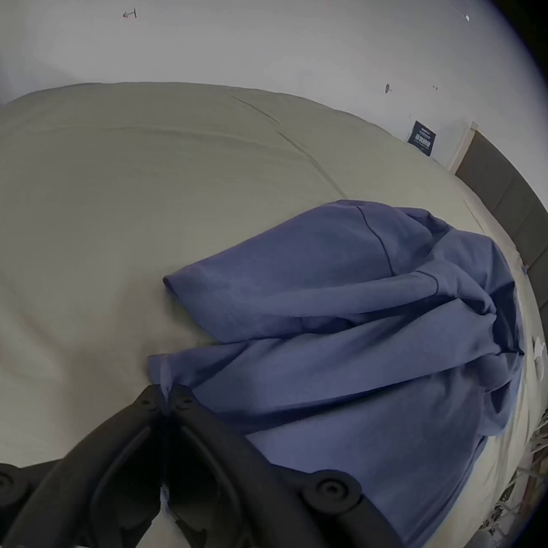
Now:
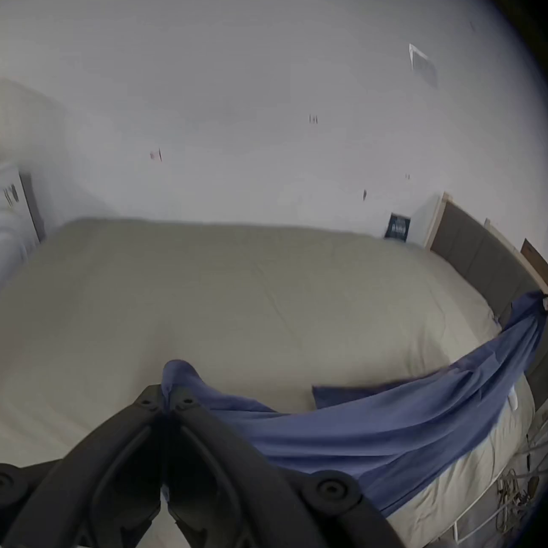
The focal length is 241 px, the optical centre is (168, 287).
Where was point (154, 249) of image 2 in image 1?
[116, 96]
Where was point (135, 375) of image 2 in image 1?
[31, 204]
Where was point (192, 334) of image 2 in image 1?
[142, 149]
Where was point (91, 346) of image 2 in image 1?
out of view
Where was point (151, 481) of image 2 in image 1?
on the gripper
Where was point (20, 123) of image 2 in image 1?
out of view
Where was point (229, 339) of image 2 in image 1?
[205, 155]
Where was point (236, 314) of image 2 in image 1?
[219, 135]
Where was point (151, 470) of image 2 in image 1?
on the gripper
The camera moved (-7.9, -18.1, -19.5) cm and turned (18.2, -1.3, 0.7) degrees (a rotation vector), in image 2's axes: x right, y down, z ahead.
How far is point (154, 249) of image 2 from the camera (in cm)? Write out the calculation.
In image 1: (116, 96)
Lens distortion: too large to triangulate
Estimated depth: about 80.7 cm
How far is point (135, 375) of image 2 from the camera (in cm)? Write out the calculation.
In image 1: (31, 204)
Lens distortion: too large to triangulate
Estimated depth: about 43.8 cm
